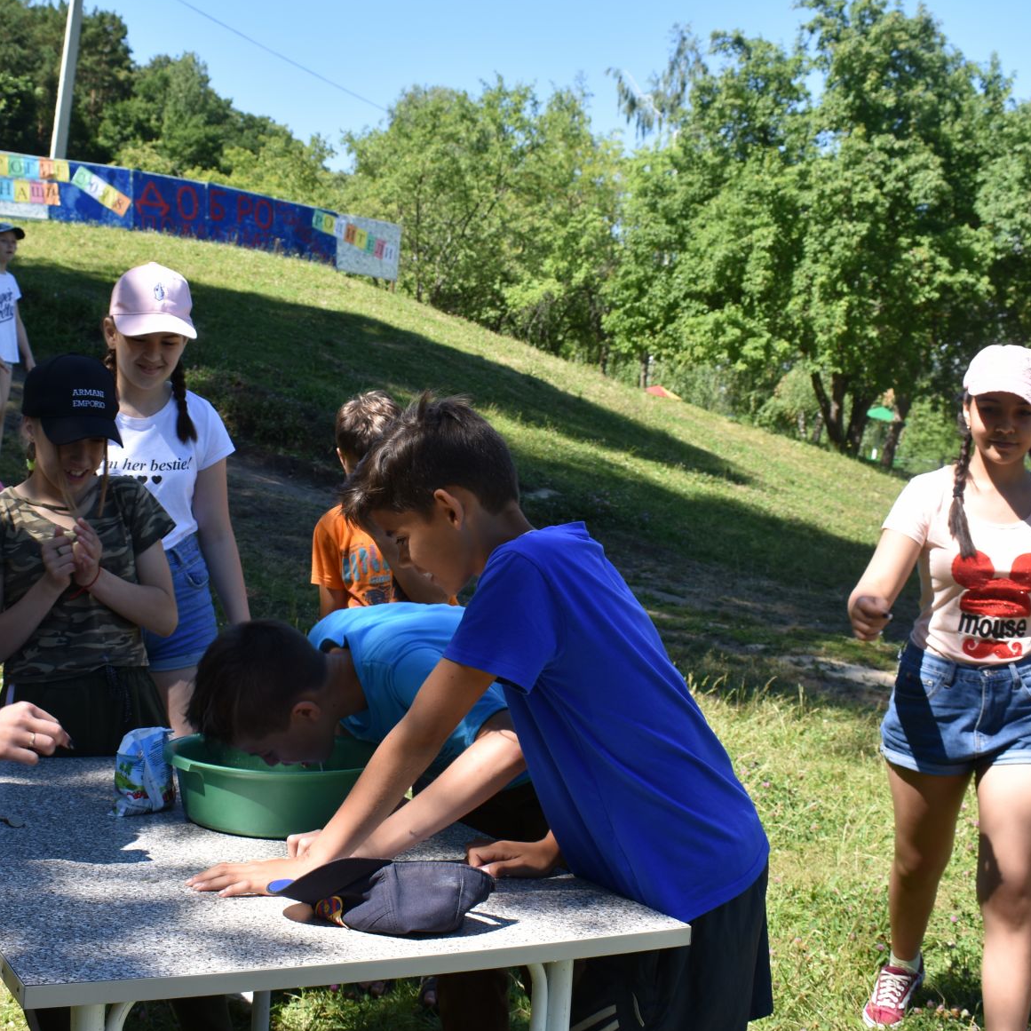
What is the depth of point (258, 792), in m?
2.33
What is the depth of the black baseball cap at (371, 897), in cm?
190.0
